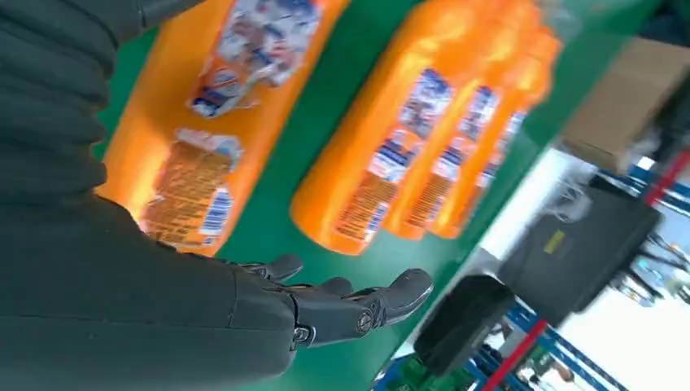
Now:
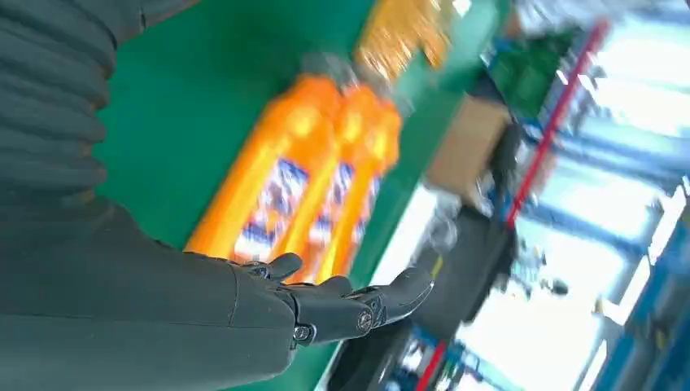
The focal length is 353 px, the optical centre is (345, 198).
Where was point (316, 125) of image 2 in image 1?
[470, 31]
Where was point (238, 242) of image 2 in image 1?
[369, 157]
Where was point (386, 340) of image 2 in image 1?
[486, 309]
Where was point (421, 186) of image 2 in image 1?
[552, 146]
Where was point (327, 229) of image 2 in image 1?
[457, 164]
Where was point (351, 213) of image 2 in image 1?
[484, 150]
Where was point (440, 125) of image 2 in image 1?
[592, 71]
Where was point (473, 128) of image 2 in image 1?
[639, 75]
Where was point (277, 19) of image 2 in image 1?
out of view
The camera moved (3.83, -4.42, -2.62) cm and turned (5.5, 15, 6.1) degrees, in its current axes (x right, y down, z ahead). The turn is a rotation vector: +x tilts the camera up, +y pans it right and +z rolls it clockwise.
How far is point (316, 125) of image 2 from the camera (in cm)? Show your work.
In image 1: (470, 31)
Lens distortion: small
Corrected for the turn = (470, 31) rotated by (-5.5, -15, -6.1) degrees = (355, 71)
Shift in y = 71 - 125 = -54 px
Pixels from centre = 71 - 198 = -127 px
Depth = (focal length * move down - pixels from centre * move ahead) / shift = (353 * (-4.42) - (-127) * (-2.62)) / (-54) = (-1560.26 - 332.74) / (-54) = -1893 / (-54) = 35.1 cm
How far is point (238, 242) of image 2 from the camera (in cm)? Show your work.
In image 1: (369, 157)
Lens distortion: small
Corrected for the turn = (369, 157) rotated by (-5.5, -15, -6.1) degrees = (273, 193)
Shift in y = 193 - 242 = -49 px
Pixels from centre = 193 - 198 = -5 px
Depth = (focal length * move down - pixels from centre * move ahead) / shift = (353 * (-4.42) - (-5) * (-2.62)) / (-49) = (-1560.26 - 13.1) / (-49) = -1573.36 / (-49) = 32.1 cm
